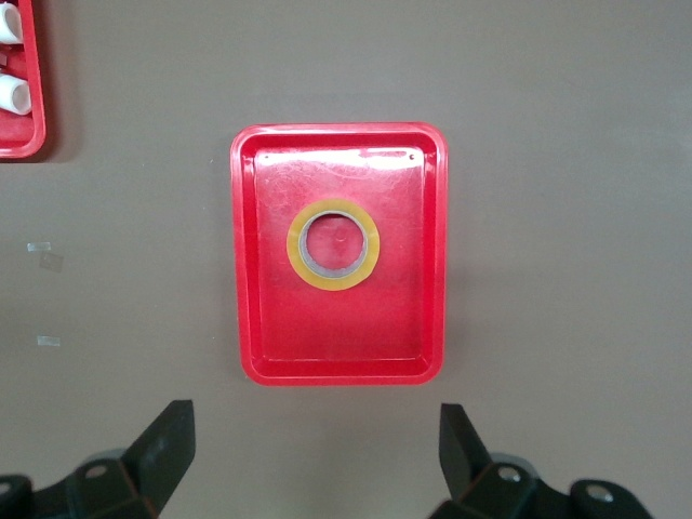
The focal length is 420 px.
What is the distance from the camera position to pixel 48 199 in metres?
0.547

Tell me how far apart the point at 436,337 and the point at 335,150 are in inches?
10.78

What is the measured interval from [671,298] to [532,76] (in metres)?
0.351

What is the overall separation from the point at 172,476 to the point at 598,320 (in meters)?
0.584

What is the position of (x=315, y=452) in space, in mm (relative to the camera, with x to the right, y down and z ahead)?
(-48, 273, 595)

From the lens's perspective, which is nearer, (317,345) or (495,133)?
(495,133)

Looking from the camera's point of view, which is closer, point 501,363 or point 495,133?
point 495,133

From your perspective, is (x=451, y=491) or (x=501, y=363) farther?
(x=501, y=363)

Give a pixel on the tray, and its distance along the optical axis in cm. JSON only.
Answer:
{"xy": [334, 334], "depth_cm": 56.9}

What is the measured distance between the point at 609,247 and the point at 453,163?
0.235 metres

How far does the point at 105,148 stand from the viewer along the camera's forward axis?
53.7cm

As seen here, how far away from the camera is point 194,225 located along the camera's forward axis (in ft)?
1.806

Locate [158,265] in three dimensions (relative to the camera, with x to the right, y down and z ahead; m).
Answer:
(-0.255, 0.006, 0.559)

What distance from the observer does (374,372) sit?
0.554 metres

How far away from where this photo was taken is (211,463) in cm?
60.0

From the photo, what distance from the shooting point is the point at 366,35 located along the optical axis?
1.683ft

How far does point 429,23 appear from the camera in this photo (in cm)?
51.0

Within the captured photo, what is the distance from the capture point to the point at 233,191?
1.686 feet
